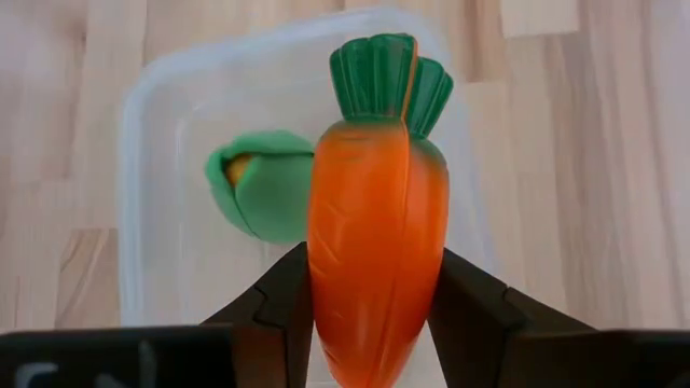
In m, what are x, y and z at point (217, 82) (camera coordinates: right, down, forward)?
(-0.079, -0.072, 0.221)

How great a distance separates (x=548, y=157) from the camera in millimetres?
188

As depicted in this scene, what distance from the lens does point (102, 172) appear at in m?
0.22

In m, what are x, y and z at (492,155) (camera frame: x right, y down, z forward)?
(0.082, -0.022, 0.192)

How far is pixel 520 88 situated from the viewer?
195mm

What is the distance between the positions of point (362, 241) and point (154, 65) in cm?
22.2

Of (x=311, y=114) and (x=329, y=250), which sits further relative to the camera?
(x=311, y=114)

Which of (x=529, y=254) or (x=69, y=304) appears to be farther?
(x=69, y=304)

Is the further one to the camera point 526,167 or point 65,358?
point 526,167

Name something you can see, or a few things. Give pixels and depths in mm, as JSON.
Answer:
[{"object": "orange carrot", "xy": [378, 225], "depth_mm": 75}, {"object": "tupperware", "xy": [146, 140], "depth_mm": 222}]

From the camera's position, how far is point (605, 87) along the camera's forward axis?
189 millimetres

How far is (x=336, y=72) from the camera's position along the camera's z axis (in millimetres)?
85

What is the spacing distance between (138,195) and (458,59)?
0.688 feet

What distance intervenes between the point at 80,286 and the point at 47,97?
13.2 cm

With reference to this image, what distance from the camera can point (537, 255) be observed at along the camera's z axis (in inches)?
7.14

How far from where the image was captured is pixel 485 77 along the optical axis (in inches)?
7.83

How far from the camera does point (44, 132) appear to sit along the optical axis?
23.4 cm

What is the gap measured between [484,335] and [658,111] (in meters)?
0.20
